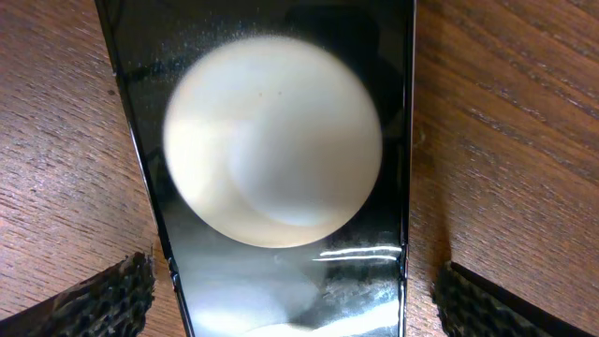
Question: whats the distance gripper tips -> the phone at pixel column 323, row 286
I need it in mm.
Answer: 16 mm, roughly.

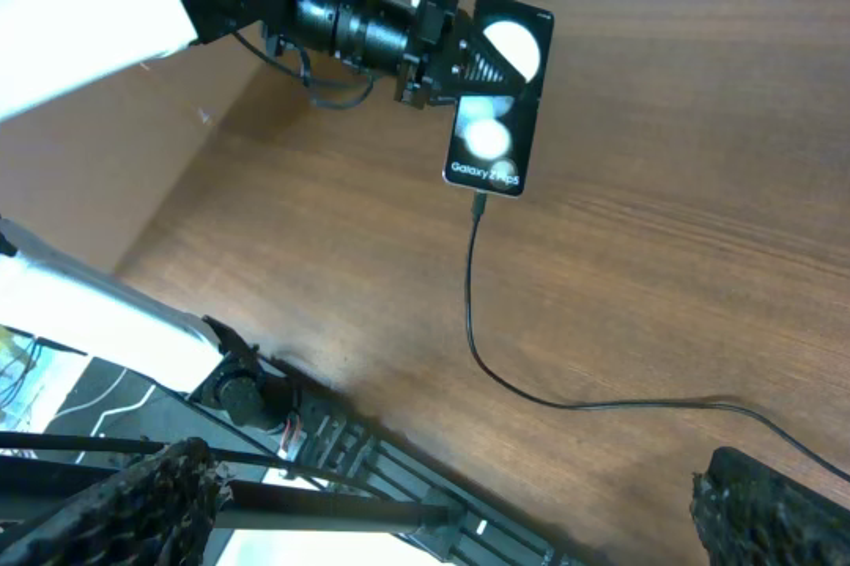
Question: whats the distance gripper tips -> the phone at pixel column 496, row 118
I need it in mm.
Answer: 382 mm, roughly.

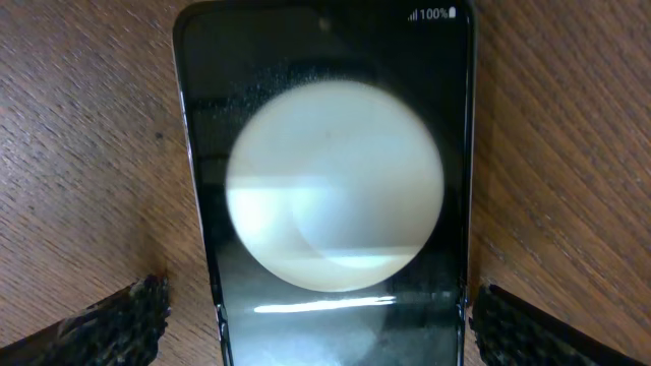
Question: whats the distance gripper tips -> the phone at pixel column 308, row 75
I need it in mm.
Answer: 63 mm, roughly.

